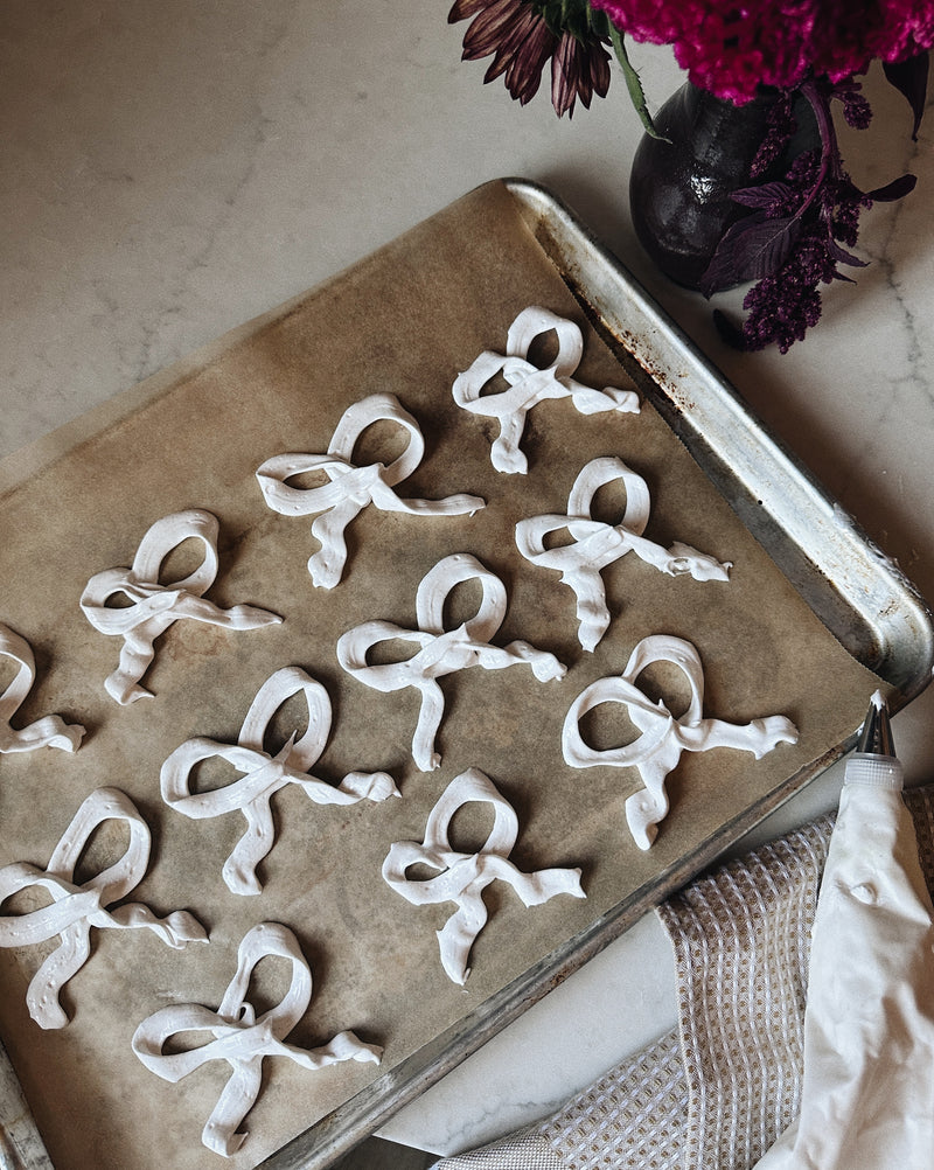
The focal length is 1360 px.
### What's the span of the star piping nozzle along its longest direction, in centimetres? Roughly is fine.
5 cm.

### Is the piped meringue loop at x=243, y=1035's width under 3 cm? Reply YES or NO.
NO.

### Looking at the star piping nozzle, how wide is it, in centimetres? Roughly is fine.
2 cm.

### What is the distance between the camera and the star piping nozzle, in centimetres? Roughly is fine.
64 cm.

### how far away is the piped meringue loop at x=243, y=1035 from the camera in this shot
Measure in centimetres. Roughly is fine.
65 cm.

### What distance separates the dark glass vase at x=701, y=175 from the camera, in centimetres? Roughly is fine.
66 cm.

